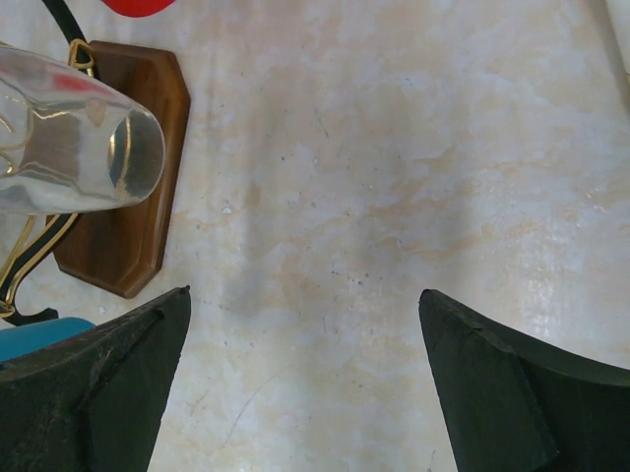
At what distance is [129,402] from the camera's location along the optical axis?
0.099 meters

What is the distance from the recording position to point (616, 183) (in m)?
0.219

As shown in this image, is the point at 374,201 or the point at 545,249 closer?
the point at 545,249

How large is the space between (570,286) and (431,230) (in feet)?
0.289

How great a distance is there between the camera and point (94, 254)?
13.57 inches

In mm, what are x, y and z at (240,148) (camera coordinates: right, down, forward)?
(-58, -71, 303)

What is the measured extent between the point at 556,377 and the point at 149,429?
106 mm

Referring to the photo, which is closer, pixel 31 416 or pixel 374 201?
pixel 31 416

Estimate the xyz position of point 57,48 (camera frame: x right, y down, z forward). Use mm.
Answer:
(-246, -183, 365)

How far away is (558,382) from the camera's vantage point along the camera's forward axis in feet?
0.222

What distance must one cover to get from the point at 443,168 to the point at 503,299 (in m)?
0.092

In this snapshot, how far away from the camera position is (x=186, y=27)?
0.313 meters

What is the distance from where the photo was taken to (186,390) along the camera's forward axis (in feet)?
1.106

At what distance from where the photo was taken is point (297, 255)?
0.292m

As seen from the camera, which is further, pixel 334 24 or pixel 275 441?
pixel 275 441

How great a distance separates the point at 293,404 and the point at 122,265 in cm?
18.8

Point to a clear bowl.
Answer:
(69, 147)

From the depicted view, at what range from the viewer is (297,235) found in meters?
0.291
